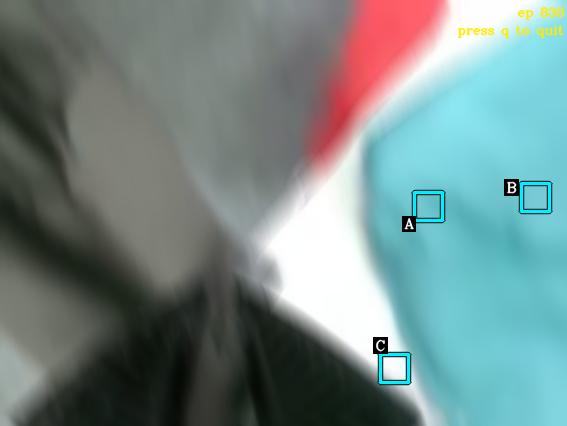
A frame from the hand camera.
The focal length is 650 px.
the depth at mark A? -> 0.217 meters
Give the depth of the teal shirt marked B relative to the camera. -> 0.228 meters
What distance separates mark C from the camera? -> 0.247 meters
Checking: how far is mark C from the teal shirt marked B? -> 0.081 meters
